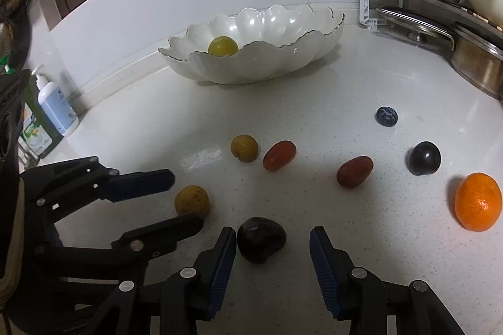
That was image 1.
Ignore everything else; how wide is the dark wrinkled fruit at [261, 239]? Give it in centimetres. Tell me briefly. About 2.8 centimetres, judging by the image.
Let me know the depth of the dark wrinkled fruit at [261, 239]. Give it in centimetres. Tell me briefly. Approximately 11.7 centimetres.
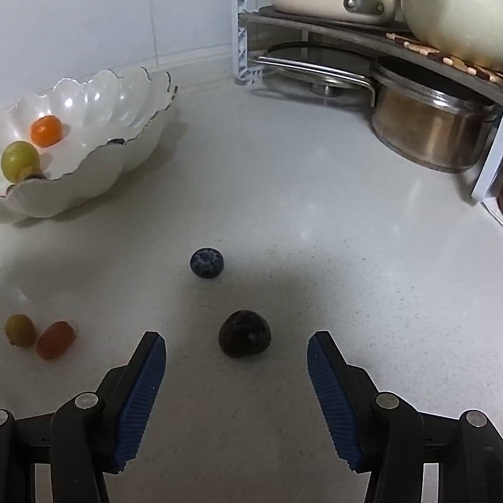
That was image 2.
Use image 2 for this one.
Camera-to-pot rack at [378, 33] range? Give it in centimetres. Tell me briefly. About 28.3 centimetres from the camera.
